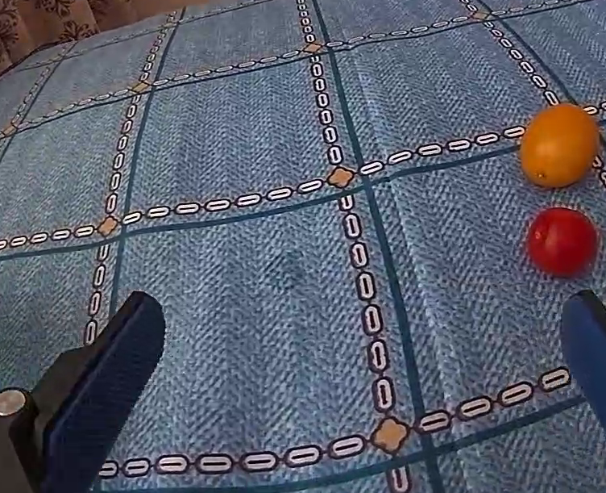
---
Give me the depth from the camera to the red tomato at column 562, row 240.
17.0 cm
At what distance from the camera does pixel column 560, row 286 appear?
18.1 cm
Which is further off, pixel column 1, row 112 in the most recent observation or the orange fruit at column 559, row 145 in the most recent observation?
Pixel column 1, row 112 in the most recent observation
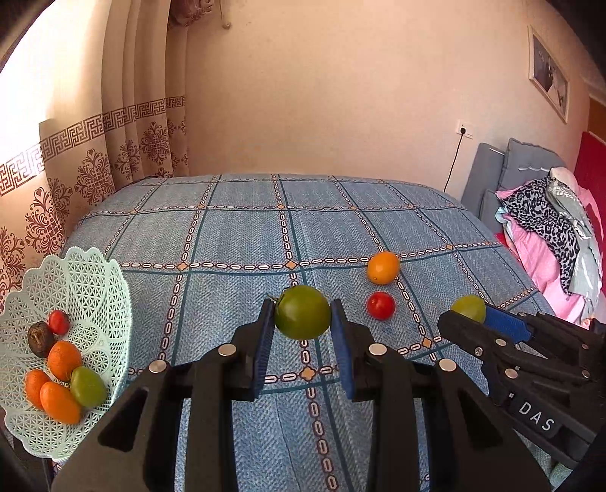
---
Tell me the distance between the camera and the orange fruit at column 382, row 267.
24.4 cm
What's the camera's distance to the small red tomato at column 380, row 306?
21.0 cm
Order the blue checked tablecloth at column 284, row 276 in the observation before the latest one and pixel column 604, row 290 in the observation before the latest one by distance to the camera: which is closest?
Pixel column 604, row 290 in the observation before the latest one
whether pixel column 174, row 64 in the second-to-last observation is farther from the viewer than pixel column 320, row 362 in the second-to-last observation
Yep
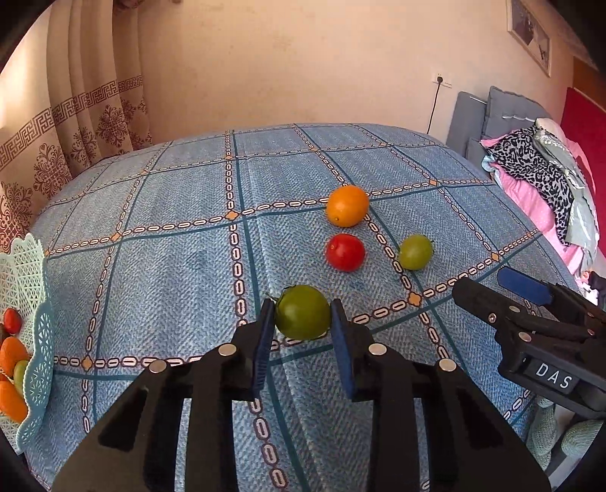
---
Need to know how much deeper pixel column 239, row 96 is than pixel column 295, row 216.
60.7 cm
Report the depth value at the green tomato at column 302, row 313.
11.0 cm
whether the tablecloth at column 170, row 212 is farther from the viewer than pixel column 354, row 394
Yep
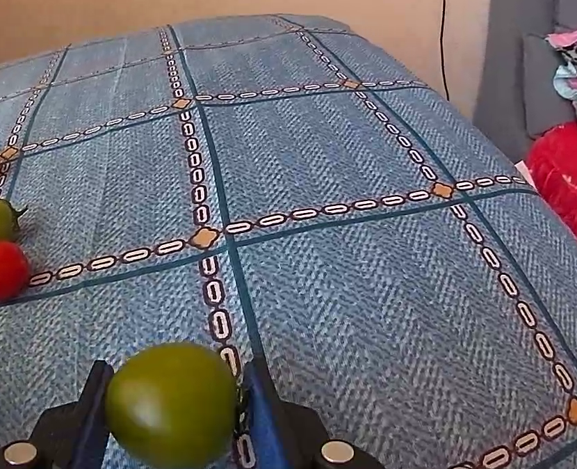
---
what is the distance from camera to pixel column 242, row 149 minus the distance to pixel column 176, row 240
5.3 cm
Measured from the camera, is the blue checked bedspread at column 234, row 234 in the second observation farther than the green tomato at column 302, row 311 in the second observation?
Yep
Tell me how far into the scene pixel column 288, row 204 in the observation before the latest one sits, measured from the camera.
22.4 cm
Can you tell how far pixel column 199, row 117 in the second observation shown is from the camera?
85.3 cm
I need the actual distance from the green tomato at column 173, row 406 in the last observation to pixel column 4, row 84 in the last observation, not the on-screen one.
42.3 cm
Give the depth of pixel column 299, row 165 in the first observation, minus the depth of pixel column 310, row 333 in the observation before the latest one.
14.3 cm
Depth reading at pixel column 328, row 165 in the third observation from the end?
109.9 cm
